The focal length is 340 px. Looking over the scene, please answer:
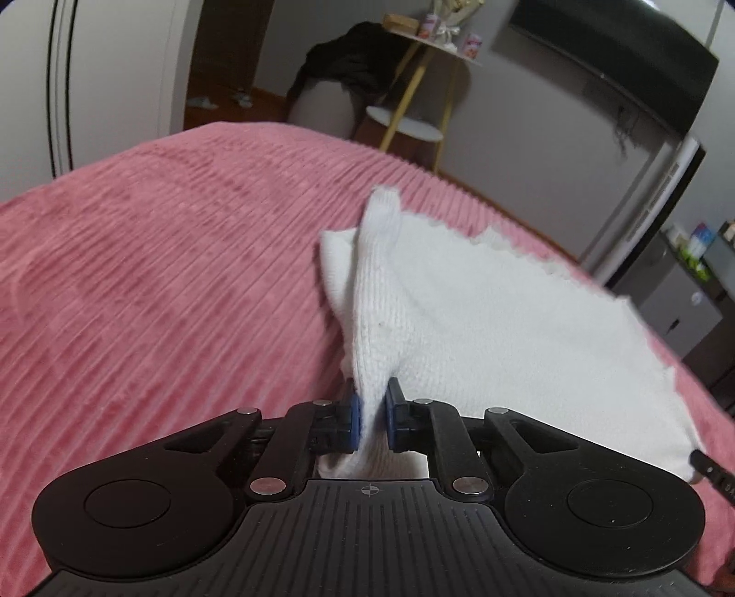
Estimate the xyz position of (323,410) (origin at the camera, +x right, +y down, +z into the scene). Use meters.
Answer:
(-0.014, 0.034, 0.106)

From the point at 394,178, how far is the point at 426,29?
3.792 feet

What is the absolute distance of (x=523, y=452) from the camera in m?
0.07

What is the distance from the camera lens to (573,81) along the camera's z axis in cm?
117.2

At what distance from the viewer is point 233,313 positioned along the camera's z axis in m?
0.22

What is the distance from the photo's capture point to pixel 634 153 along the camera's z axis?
1185 millimetres

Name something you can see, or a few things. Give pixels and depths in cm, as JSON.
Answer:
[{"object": "pink ribbed bedspread", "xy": [160, 275], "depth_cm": 21.4}, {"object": "white knitted garment", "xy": [495, 322], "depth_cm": 25.5}]

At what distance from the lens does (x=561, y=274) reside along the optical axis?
0.38 meters

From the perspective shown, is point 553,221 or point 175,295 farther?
point 553,221

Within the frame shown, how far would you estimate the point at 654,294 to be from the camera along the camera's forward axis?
106.1cm

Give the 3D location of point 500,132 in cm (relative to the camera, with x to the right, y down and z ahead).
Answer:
(67.0, -87.9, 150.1)

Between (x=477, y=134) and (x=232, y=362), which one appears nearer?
(x=232, y=362)

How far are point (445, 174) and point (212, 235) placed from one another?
1.74m

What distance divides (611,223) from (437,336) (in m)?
1.74

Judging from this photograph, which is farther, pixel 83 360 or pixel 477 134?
pixel 477 134

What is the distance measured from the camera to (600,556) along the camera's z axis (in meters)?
0.04

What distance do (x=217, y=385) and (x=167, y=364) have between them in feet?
0.11

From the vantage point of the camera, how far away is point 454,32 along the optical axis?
1.09m
